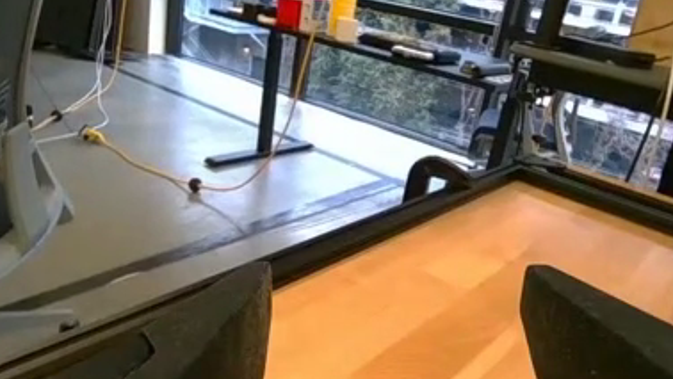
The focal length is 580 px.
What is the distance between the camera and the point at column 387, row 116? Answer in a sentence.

The range from the camera to the point at column 387, row 116 is 3.94m.

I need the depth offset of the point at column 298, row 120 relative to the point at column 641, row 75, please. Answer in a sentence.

The extra depth of the point at column 298, row 120 over the point at column 641, row 75 is 3.06m.

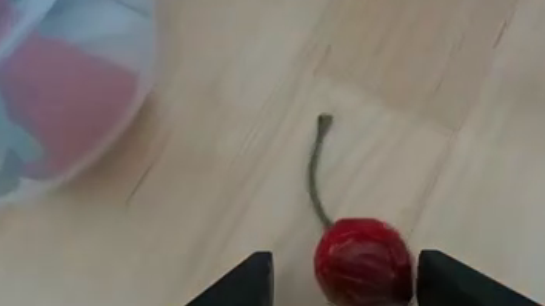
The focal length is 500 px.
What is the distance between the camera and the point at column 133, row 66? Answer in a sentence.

The range from the camera to the point at column 133, row 66 is 0.12m.

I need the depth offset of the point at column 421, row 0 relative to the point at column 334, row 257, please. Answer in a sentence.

The extra depth of the point at column 421, row 0 over the point at column 334, row 257 is 0.03m.

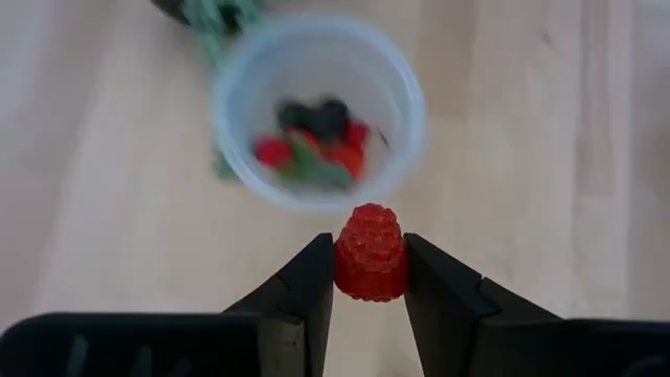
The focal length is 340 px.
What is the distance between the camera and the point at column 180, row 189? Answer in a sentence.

The range from the camera to the point at column 180, row 189 is 0.25m.

